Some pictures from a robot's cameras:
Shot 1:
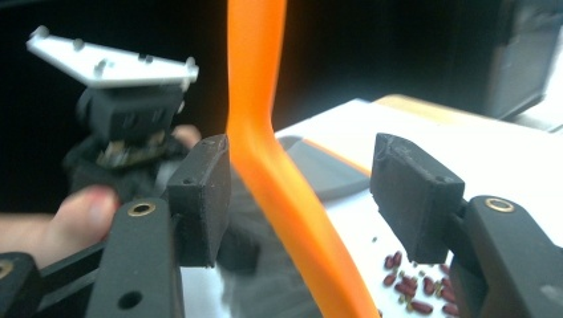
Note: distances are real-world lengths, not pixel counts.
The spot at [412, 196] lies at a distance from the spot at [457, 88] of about 152.5 cm.
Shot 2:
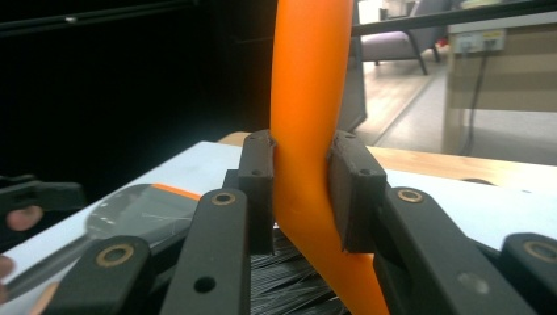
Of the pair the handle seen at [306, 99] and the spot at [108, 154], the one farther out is the spot at [108, 154].
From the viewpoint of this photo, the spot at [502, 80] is 120.3 cm away.
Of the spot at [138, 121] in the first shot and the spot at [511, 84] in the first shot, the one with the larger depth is the spot at [511, 84] in the first shot.
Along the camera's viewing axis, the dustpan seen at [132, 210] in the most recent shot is 46.1 cm out.
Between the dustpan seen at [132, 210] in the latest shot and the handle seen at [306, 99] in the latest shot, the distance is 46.0 cm.
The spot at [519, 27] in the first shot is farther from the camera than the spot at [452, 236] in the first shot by 118.8 cm.
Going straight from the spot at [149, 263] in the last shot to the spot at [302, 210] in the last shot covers 5.0 cm.
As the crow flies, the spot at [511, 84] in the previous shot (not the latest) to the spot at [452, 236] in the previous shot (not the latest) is 181.4 cm.
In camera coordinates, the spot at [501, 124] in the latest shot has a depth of 130.4 cm.
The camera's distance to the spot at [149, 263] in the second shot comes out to 5.8 cm.
